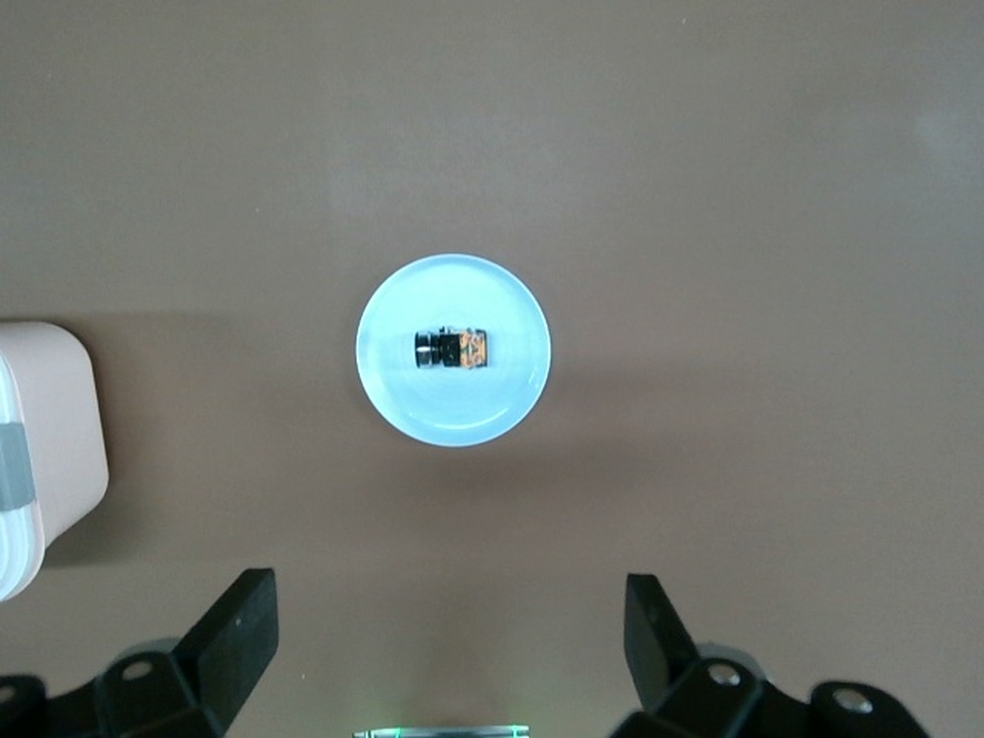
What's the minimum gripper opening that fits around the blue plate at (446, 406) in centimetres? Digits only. 18.4
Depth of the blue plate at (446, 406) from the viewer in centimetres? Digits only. 59.0
